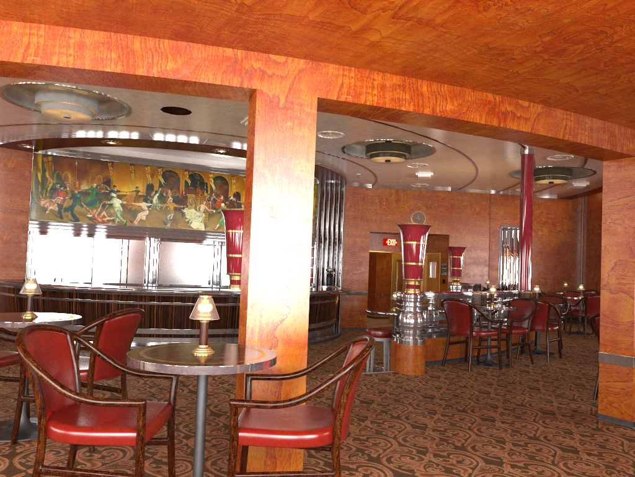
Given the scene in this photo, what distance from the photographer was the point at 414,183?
43.4 feet

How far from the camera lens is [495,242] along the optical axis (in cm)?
1402

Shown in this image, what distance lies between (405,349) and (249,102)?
3619mm

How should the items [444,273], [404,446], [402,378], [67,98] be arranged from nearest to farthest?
[404,446], [402,378], [67,98], [444,273]

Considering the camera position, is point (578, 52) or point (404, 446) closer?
point (578, 52)

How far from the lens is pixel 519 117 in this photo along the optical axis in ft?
11.7

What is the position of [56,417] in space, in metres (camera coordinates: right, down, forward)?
(-1.08, 0.71, 2.28)

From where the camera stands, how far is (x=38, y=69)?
2.77 m

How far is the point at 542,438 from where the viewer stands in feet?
12.4

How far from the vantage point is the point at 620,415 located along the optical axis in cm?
421

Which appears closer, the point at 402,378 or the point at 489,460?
the point at 489,460

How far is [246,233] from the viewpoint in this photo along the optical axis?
3.05 metres

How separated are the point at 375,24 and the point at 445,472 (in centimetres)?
239

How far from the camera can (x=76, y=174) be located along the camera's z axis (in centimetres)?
1124

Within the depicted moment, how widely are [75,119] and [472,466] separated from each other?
22.7ft

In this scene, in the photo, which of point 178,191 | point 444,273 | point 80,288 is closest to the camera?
point 80,288

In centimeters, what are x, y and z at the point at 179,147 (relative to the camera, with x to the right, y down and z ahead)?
(-246, -176, 981)

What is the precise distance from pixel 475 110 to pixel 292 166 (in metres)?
1.27

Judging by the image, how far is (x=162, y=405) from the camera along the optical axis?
8.28 ft

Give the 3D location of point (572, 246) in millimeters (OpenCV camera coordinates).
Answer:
(6761, 3, 14570)

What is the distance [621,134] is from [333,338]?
819cm

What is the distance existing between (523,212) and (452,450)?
260 inches

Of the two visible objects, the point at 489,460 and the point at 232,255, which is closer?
the point at 489,460
